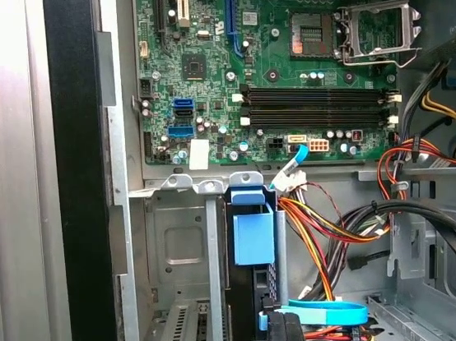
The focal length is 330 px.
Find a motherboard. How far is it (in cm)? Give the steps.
Location: (245, 80)
Edges: (138, 84), (395, 84)
Span in the image = 395 - 138 = 257 px
Real span ~ 24.2 cm
Distance from the camera = focal length * real span / span in the image = 330 * 24.2 / 257 = 31.1 cm
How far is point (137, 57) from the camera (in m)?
0.28
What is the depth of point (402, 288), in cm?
33.0
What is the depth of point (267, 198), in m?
0.17
